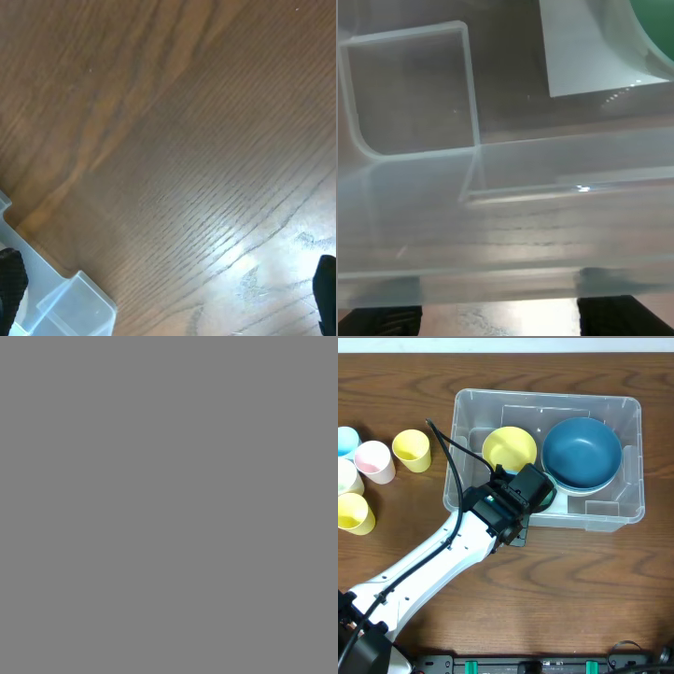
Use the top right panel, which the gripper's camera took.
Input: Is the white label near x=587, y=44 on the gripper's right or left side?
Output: Right
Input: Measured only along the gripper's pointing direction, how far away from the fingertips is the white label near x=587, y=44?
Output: 11.6 centimeters
